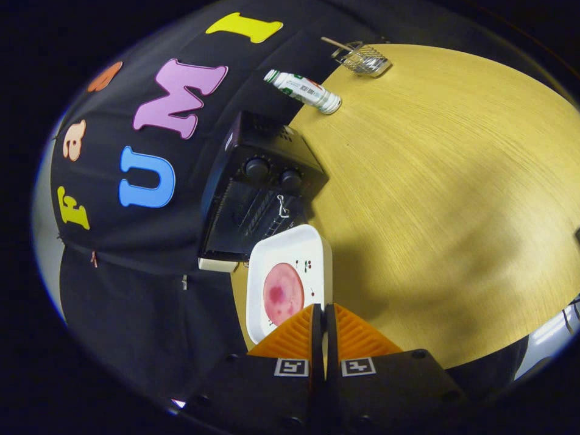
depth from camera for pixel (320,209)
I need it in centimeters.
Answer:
roughly 38.8 cm
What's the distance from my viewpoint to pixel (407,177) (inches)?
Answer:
roughly 9.0 in
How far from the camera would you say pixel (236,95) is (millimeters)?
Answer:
roughly 593 mm
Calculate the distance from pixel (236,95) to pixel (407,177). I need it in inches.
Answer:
roughly 27.4 in
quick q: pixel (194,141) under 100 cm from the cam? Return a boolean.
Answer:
true
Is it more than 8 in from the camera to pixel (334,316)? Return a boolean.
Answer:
false
